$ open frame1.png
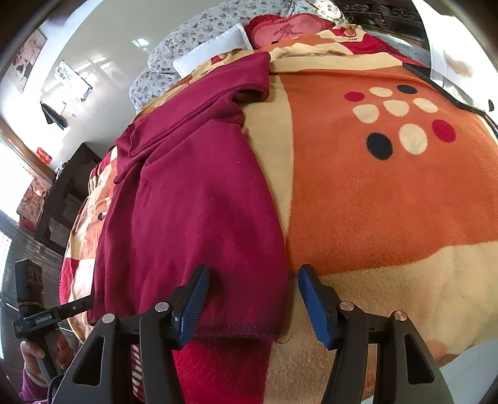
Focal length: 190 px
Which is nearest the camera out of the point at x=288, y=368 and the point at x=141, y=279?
point at x=288, y=368
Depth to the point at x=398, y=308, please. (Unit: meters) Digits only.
0.085
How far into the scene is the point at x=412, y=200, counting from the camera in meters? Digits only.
0.110
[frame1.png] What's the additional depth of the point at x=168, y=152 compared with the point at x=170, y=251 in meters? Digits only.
0.089
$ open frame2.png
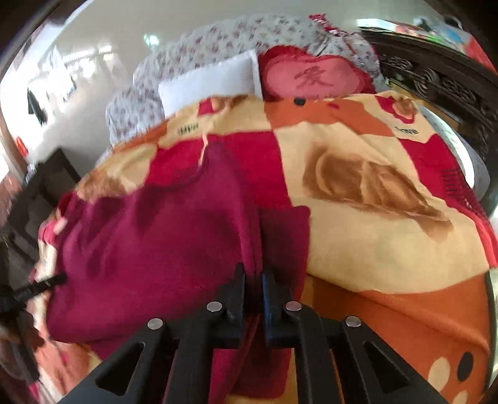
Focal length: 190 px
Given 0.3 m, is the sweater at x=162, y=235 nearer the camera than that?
Yep.
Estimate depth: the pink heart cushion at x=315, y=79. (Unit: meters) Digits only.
0.486
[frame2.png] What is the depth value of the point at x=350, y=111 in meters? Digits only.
0.319
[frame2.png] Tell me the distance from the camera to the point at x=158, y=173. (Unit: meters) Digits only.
0.336
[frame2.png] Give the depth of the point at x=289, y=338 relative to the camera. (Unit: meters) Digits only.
0.062
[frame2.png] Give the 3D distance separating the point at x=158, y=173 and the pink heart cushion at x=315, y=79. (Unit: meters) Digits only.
0.568
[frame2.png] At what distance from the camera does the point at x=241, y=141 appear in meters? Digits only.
0.309
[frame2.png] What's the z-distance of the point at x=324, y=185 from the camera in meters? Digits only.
0.228
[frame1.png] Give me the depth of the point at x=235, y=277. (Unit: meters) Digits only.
0.126
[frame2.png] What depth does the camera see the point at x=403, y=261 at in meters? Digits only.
0.136
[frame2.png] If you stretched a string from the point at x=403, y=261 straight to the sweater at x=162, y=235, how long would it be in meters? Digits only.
0.224
